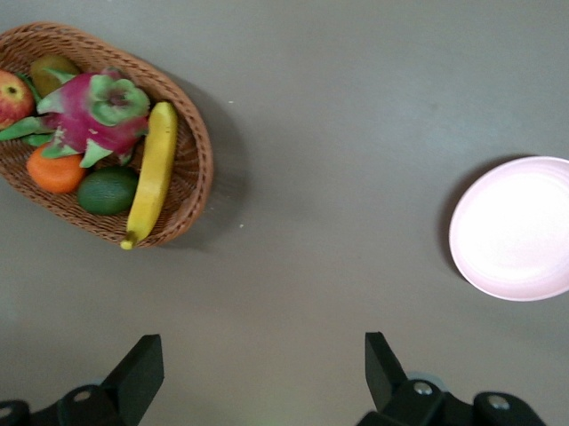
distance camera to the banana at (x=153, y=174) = 18.0 in
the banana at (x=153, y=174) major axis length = 7.3 in
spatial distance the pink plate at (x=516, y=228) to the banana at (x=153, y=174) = 19.4 in
